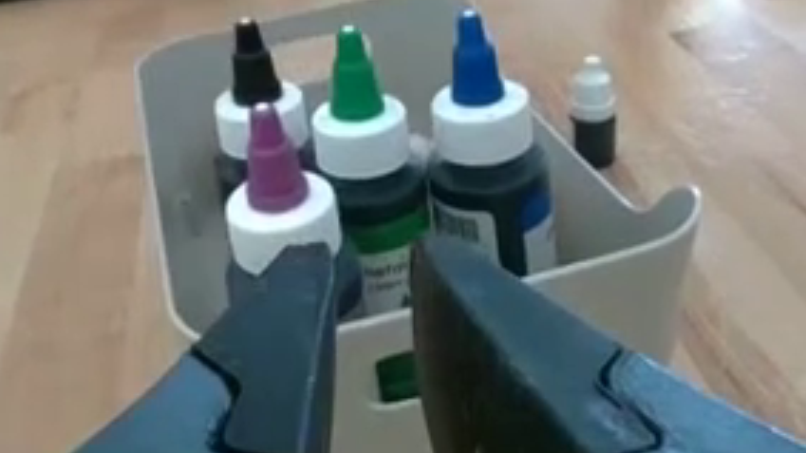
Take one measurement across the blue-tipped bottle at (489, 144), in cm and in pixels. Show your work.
Real span ≈ 2.7 cm
Edges: (436, 149), (533, 140)
Span in the image = √((533 − 436)² + (149 − 140)²) = 97 px
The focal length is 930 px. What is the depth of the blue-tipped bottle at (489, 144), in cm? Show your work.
Depth = focal length × real span / span in the image = 930 × 2.7 / 97 = 25.9 cm
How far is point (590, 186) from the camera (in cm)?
28.7
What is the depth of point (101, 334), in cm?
35.0
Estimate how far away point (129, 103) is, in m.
0.53
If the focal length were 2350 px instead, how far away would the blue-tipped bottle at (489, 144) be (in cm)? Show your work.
Depth = focal length × real span / span in the image = 2350 × 2.7 / 97 = 65.4 cm
